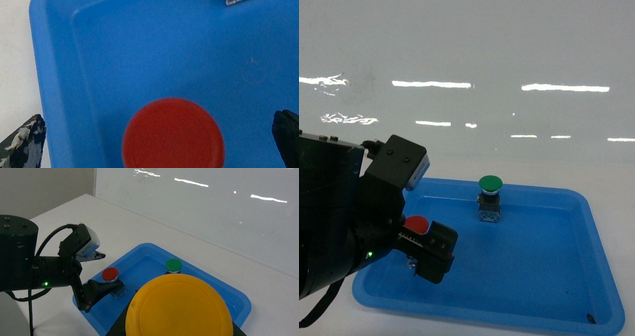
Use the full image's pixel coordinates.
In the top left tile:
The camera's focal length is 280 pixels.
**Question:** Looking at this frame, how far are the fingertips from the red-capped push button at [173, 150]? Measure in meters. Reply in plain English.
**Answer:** 0.013 meters away.

